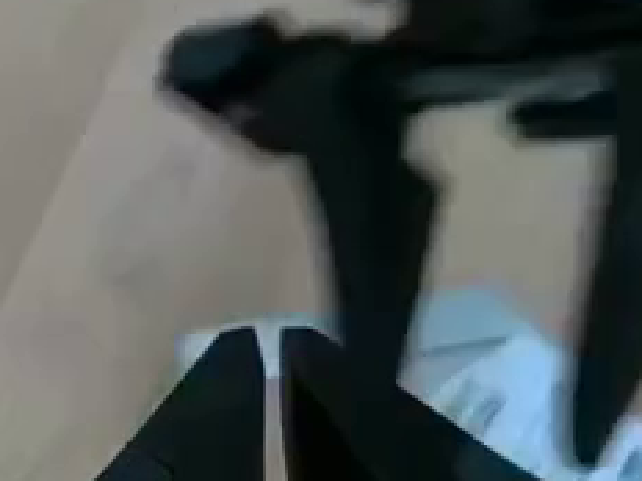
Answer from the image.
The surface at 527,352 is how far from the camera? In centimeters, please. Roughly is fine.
36
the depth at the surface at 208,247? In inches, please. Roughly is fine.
13
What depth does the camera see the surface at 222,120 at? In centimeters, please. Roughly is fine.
25
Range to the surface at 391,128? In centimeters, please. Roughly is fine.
23
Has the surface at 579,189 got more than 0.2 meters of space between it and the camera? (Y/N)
Y
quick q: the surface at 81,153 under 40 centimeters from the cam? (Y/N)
Y
